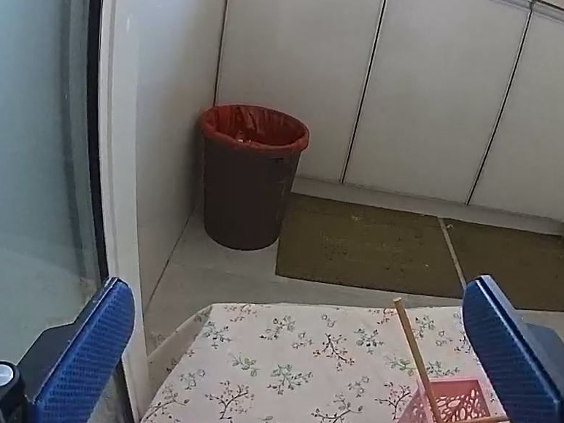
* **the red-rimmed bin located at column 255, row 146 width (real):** 22 centimeters
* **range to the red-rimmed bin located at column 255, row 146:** 96 centimeters
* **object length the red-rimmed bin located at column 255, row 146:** 37 centimeters
